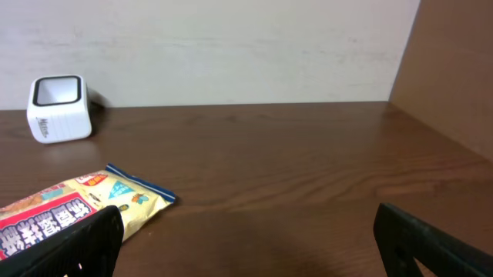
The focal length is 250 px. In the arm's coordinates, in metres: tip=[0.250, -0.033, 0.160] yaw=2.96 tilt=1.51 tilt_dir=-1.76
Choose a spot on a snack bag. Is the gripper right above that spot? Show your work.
Snack bag: at (50, 210)
Where the gripper would land: below the picture
Gap right in the picture ≈ -0.196 m
Gap up in the picture ≈ 0.119 m
Picture right, in the arm's axes = (cos(yaw), sin(yaw)) = (cos(2.96), sin(2.96)) = (-0.984, 0.181)
Picture up, in the arm's axes = (-sin(yaw), cos(yaw)) = (-0.181, -0.984)
Move = gap right × picture right + gap up × picture up = -0.196 × (-0.984, 0.181) + 0.119 × (-0.181, -0.984) = (0.171, -0.153) m
Target = tip + move = (0.250, -0.033) + (0.171, -0.153) = (0.421, -0.186) m
Distance to move = √(0.171² + (-0.153)²) = 0.229 m
Lined up (within 0.02 m)? 0.229 ≥ 0.02, so no
